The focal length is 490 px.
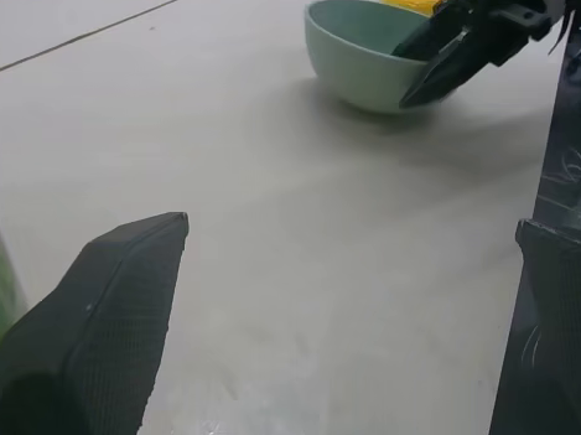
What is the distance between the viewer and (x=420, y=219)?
0.284 meters

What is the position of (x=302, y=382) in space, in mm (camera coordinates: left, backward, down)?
(-5, -205, 68)

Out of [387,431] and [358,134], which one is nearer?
[387,431]

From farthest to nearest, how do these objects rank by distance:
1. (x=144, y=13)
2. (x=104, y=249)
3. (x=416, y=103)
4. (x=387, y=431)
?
(x=144, y=13), (x=416, y=103), (x=387, y=431), (x=104, y=249)

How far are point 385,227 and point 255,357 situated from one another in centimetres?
10.9

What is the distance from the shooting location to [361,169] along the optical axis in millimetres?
313

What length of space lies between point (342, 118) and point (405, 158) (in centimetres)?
5.8

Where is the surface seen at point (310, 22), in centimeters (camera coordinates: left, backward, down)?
(-1.4, -32.9, -13.3)

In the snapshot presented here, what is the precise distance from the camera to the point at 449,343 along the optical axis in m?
0.224

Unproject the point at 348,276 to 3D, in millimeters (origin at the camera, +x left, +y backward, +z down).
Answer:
(-30, -248, 30)

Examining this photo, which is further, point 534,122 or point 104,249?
point 534,122

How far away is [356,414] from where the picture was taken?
196mm

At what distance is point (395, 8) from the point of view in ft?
1.247

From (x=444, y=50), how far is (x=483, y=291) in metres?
0.153

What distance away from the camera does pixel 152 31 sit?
44.7cm

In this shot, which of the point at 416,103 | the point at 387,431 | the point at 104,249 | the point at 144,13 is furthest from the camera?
the point at 144,13

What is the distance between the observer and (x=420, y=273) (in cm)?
25.4

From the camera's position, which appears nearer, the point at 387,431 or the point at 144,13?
the point at 387,431

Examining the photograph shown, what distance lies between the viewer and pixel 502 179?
1.048 ft

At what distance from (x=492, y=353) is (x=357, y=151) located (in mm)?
157

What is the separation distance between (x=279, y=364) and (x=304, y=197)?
0.109m

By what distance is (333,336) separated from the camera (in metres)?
0.222

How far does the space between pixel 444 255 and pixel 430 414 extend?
0.303ft
